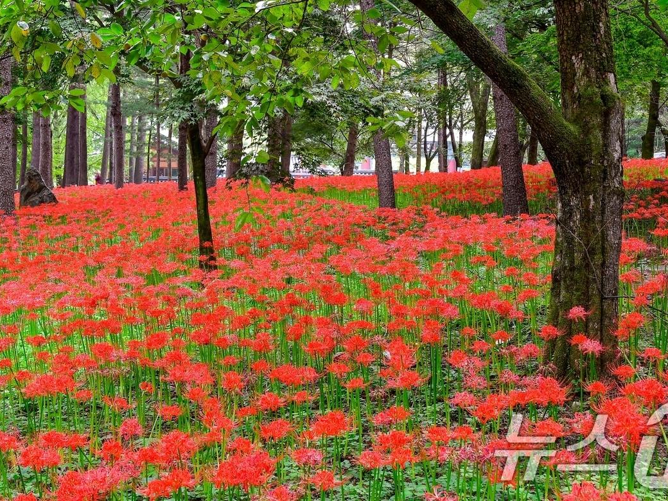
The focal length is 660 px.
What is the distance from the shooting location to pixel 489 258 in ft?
22.6

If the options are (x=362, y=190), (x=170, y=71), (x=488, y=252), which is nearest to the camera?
(x=170, y=71)

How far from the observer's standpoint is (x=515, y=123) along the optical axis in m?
13.4

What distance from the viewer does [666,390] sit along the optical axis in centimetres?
353

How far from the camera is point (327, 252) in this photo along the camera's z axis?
10.5 meters

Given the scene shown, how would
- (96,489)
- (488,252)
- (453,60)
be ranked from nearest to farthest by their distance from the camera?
(96,489), (488,252), (453,60)

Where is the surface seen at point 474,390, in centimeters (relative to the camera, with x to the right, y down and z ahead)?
(104, 104, 496)

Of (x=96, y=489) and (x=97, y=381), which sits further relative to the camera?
(x=97, y=381)

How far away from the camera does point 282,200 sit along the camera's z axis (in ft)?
55.8

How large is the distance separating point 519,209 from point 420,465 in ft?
32.1

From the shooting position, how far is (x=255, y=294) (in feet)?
21.8

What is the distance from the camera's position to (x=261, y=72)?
494 cm

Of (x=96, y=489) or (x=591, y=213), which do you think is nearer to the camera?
(x=96, y=489)

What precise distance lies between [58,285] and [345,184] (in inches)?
519

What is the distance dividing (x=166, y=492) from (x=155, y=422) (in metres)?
1.59

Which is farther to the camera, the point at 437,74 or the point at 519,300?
the point at 437,74

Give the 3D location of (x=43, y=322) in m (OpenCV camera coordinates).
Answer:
(-3.37, 0.84, 7.47)

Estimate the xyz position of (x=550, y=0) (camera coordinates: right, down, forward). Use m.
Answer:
(4.40, -5.07, 13.62)

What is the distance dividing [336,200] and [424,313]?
38.3 feet

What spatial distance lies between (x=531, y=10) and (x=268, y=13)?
10972 mm

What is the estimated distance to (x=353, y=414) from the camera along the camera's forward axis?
431 centimetres

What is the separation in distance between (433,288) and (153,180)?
5651cm

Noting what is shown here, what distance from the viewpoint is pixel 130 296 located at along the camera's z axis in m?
8.28
